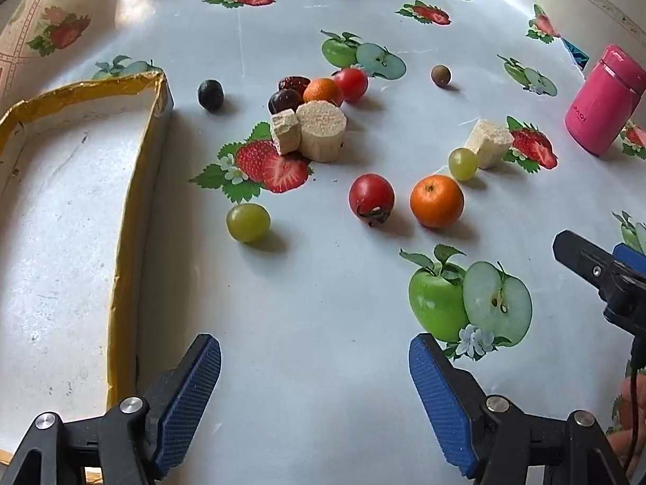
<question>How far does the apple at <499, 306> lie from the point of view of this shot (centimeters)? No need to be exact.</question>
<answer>roughly 19cm</answer>
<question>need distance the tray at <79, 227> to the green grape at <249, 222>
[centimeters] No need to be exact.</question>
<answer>roughly 14cm</answer>
